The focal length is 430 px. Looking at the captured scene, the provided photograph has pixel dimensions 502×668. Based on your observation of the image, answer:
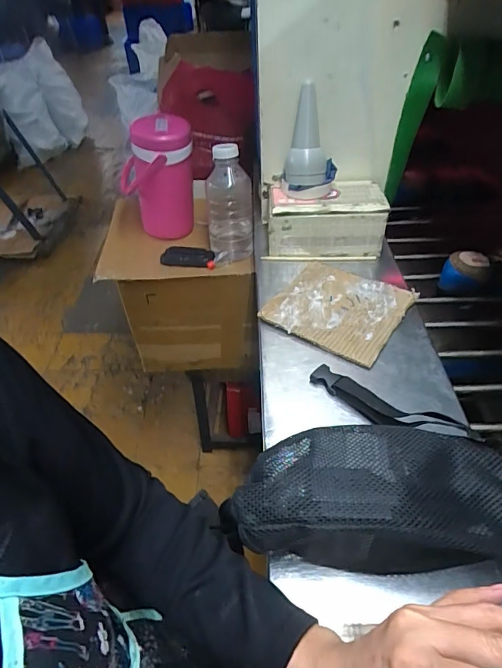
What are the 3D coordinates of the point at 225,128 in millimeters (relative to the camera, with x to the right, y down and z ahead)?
(-63, -504, 1062)

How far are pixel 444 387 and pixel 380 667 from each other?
1.262ft

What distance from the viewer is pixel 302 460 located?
39.7 cm

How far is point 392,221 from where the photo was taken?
953 mm

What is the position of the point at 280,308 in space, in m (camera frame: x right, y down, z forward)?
(0.043, -0.037, 0.641)

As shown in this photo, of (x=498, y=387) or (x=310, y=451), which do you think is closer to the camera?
(x=310, y=451)

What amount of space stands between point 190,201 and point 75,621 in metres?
0.89

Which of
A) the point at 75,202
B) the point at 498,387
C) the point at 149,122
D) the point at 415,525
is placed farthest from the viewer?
the point at 75,202

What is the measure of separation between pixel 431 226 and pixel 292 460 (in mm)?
707

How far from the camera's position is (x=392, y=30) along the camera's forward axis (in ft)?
2.16

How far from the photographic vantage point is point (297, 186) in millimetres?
717

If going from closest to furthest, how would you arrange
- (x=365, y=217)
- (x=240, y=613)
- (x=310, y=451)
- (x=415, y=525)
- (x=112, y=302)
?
(x=240, y=613)
(x=415, y=525)
(x=310, y=451)
(x=365, y=217)
(x=112, y=302)

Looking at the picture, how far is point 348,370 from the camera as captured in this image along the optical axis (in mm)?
562

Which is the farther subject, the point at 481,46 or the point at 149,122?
the point at 149,122

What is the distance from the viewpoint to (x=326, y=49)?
2.256ft

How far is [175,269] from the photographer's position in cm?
89.5

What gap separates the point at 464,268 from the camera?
0.72 metres

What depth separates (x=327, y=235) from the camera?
725mm

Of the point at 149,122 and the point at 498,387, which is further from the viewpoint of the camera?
the point at 149,122

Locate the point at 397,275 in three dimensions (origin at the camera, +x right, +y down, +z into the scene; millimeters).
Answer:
(266, -106, 789)

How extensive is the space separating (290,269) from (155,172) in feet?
1.17

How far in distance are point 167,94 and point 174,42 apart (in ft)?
3.08

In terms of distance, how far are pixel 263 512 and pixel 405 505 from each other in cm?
11.6
